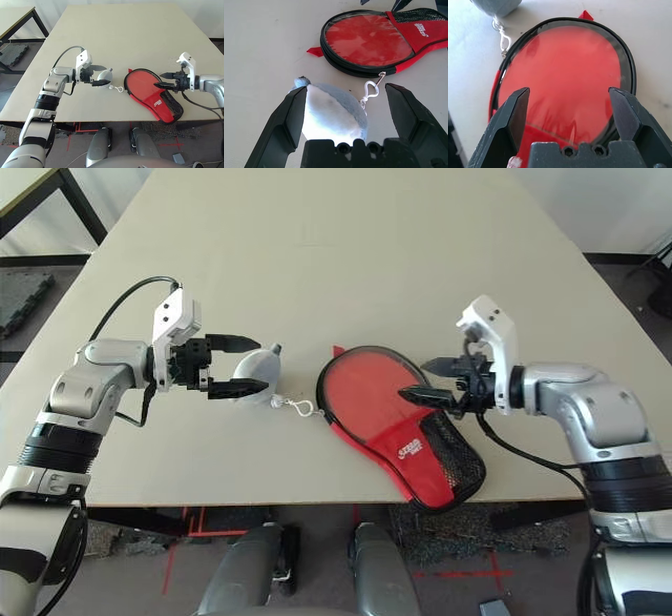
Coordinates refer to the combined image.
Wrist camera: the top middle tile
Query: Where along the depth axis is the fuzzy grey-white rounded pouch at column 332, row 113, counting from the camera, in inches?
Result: The fuzzy grey-white rounded pouch at column 332, row 113 is at a depth of 5.6 in.
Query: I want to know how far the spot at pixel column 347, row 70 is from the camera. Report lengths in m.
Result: The spot at pixel column 347, row 70 appears at a camera distance of 0.241 m.
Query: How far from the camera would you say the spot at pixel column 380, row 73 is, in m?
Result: The distance from the camera to the spot at pixel column 380, row 73 is 0.225 m.
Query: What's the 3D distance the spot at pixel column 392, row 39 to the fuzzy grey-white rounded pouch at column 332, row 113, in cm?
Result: Measured point to point, the spot at pixel column 392, row 39 and the fuzzy grey-white rounded pouch at column 332, row 113 are 20.7 cm apart.
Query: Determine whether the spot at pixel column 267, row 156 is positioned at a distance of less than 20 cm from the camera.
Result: yes
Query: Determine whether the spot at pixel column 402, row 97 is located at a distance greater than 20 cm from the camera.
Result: no
